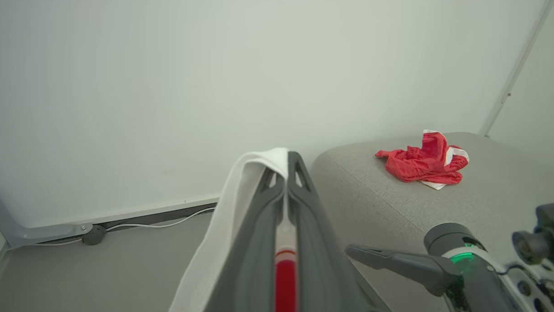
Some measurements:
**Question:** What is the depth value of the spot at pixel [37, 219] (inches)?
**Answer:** 21.4 in.

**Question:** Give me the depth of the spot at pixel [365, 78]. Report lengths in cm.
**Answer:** 78.3 cm.

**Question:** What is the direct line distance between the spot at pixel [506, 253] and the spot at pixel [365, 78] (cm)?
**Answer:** 61.4 cm.

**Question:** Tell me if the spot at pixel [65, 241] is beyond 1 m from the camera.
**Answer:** No.

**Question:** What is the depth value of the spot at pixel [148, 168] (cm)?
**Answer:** 61.8 cm.

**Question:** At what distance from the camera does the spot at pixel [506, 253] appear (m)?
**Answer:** 0.393 m.

